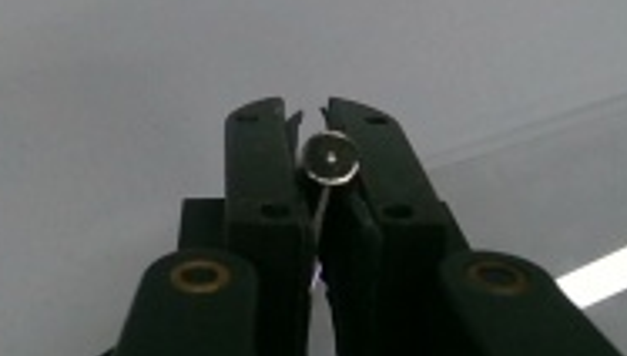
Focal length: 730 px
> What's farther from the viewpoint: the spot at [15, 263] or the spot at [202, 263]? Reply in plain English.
The spot at [15, 263], it's more distant.
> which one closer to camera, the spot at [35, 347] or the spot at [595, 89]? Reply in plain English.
The spot at [35, 347], it seems.
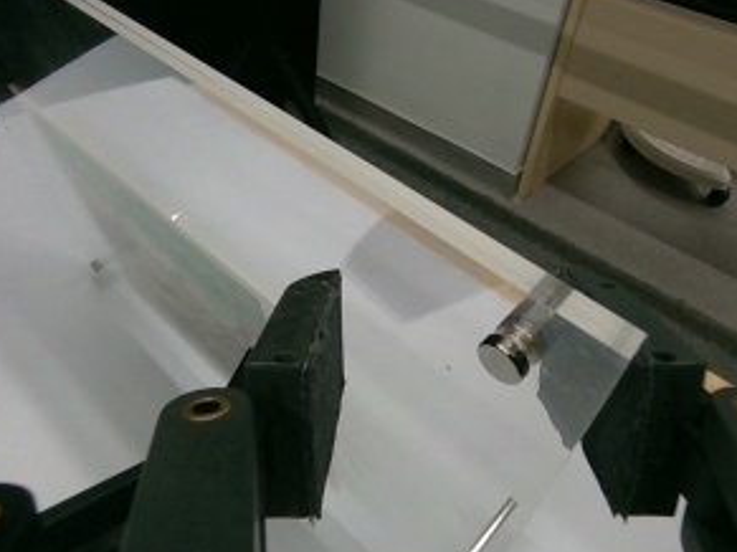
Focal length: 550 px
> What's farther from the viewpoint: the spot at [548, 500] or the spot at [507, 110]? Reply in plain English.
The spot at [507, 110], it's more distant.
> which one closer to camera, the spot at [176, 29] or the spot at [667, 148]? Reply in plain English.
The spot at [176, 29], it seems.
